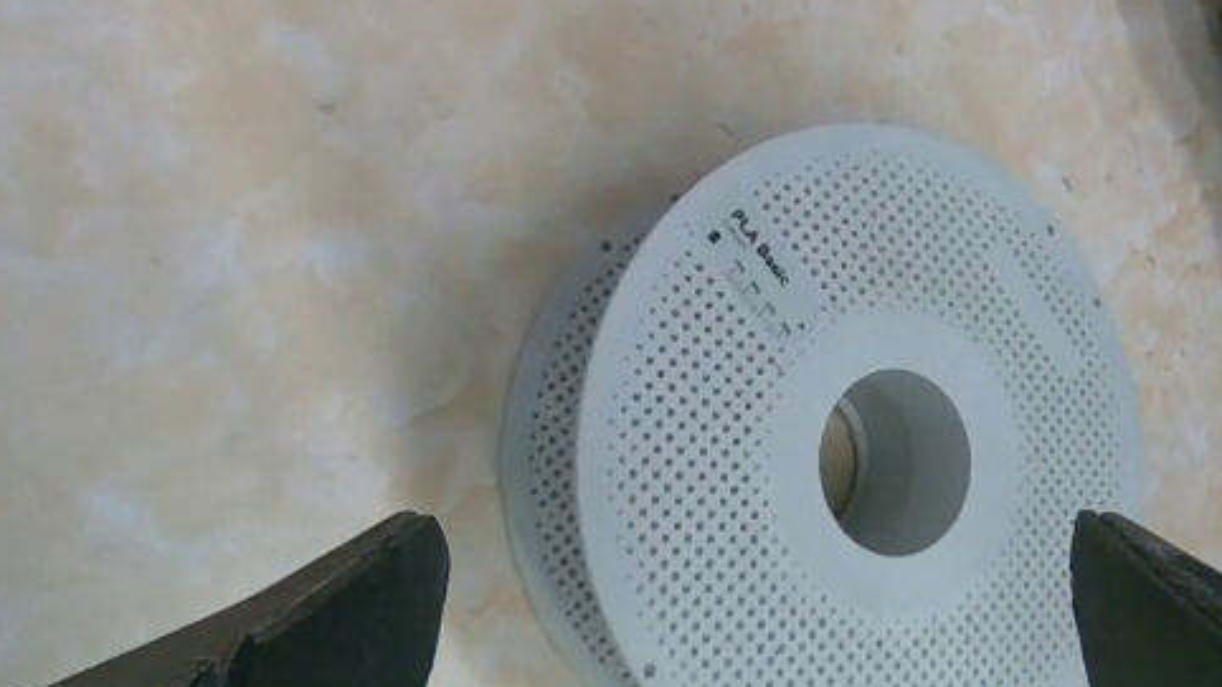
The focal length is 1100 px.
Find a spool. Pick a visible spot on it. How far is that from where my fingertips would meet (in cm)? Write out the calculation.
Where the fingertips would meet: at (755, 538), depth ≈ 14.9 cm
Spool: at (779, 490), depth ≈ 30.1 cm
Forward = object depth − fingertip depth = 30.1 − 14.9 = 15.2 cm
Right of the fingertips ≈ 0.7 cm
Down from the fingertips ≈ 0.7 cm
Total distance = √(forward² + right² + down²) = √(15.2² + 0.7² + 0.7²) = 15.2 cm
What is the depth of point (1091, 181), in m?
0.459
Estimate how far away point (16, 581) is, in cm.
27.0
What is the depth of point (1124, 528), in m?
0.137
